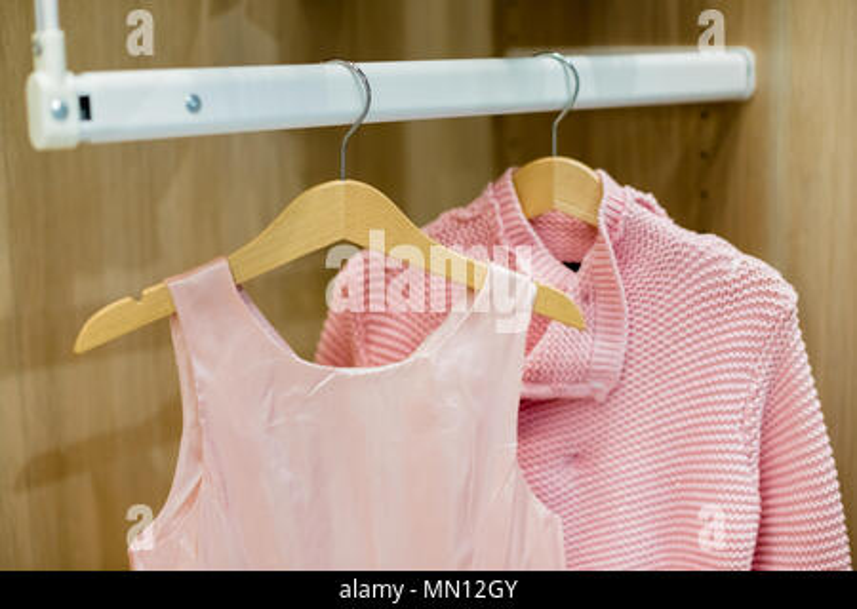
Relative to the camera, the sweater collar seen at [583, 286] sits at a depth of 64 in.
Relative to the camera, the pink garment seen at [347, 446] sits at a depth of 58 in.
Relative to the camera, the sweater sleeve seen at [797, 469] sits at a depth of 62 in.
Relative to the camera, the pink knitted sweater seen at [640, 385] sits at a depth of 63 in.
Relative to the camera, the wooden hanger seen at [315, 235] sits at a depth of 57 in.
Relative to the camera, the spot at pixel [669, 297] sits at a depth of 63 in.
